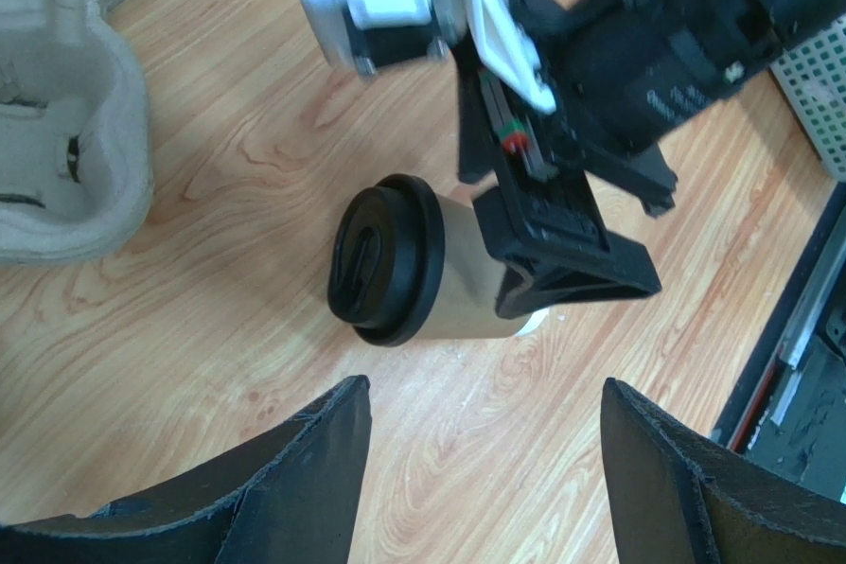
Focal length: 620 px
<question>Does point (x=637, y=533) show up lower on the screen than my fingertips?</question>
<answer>Yes.</answer>
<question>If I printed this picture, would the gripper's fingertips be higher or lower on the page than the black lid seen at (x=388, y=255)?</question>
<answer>In the picture, the gripper's fingertips appear lower than the black lid seen at (x=388, y=255).</answer>
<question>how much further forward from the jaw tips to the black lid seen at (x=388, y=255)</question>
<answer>Approximately 126 millimetres.</answer>
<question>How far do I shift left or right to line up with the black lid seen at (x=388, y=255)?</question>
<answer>Approximately 47 millimetres left.</answer>
